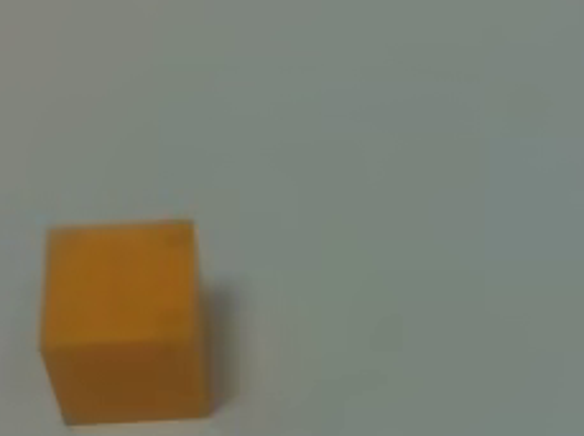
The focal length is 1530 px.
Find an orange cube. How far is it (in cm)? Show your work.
Location: (121, 330)
Endpoints: (118, 224), (128, 423)
Span in pixels = √((128 − 118)² + (423 − 224)²) = 199 px
True span ≈ 5.2 cm
Distance from the camera = focal length × true span ÷ span in pixels = 1530 × 5.2 ÷ 199 = 40.0 cm
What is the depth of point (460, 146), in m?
0.467
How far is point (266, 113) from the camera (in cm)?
47.9
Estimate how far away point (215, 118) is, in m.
0.478
